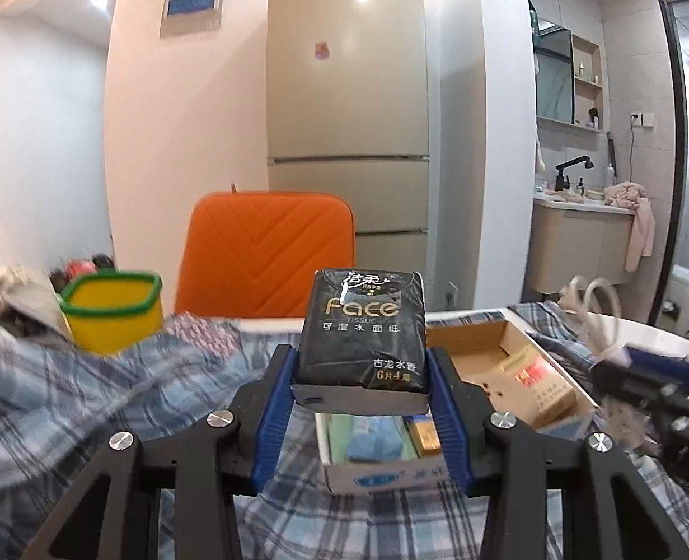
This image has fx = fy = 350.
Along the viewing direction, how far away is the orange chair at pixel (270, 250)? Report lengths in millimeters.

Approximately 578 mm.

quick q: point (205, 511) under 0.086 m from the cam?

Yes.

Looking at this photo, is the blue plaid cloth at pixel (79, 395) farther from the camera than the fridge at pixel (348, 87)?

No.

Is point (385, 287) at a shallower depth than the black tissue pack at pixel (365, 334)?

No.

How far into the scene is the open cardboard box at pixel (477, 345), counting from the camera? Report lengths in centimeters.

Approximately 40.4 cm.

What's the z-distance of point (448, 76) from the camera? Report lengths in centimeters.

Approximately 134.1 cm.

